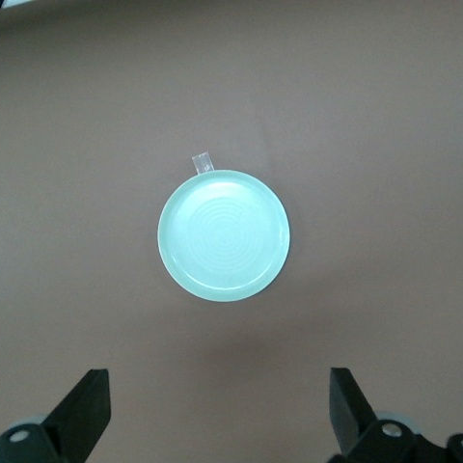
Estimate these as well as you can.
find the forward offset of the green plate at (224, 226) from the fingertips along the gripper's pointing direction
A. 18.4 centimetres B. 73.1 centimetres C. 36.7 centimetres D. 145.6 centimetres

C

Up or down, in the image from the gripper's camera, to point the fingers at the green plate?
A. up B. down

A

